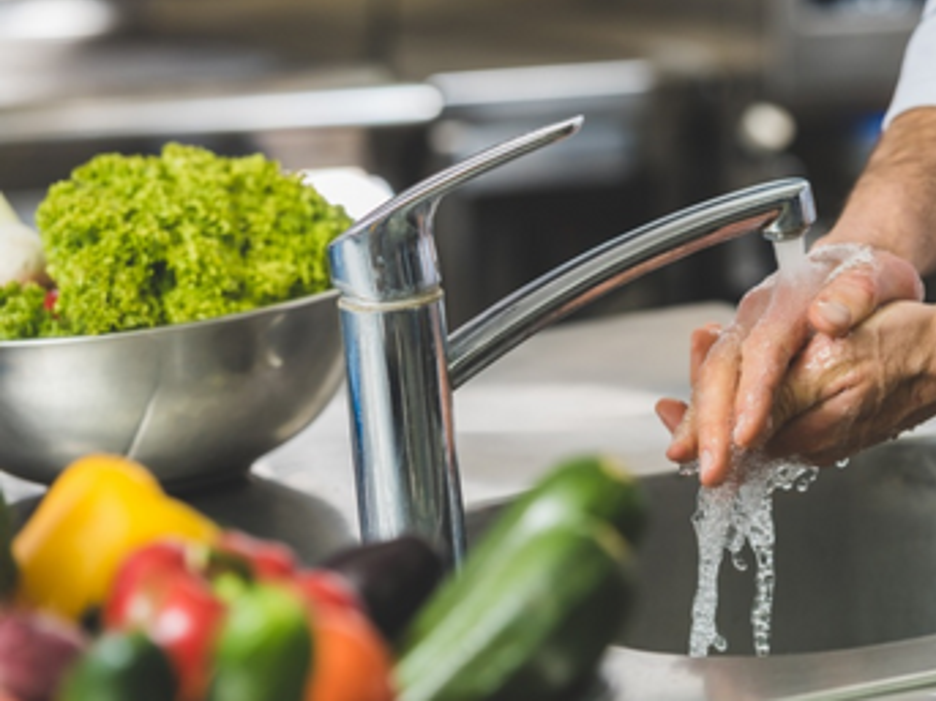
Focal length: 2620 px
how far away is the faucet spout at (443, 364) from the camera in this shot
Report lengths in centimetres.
129.8 centimetres
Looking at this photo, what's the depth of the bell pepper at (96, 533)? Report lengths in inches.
41.2 inches
